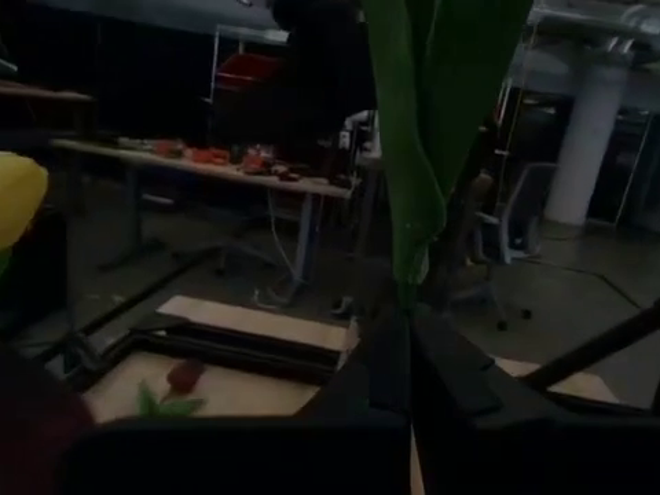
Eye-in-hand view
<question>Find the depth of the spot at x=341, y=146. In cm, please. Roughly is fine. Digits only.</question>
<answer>273</answer>
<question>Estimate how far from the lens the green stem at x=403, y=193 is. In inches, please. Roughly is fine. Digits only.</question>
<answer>4</answer>
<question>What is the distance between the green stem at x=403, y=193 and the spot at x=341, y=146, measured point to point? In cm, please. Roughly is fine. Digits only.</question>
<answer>270</answer>
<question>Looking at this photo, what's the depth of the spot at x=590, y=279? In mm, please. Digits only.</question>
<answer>4231</answer>
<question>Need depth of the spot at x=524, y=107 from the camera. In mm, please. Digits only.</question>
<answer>4604</answer>
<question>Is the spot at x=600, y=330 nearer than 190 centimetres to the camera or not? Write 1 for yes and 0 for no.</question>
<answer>0</answer>
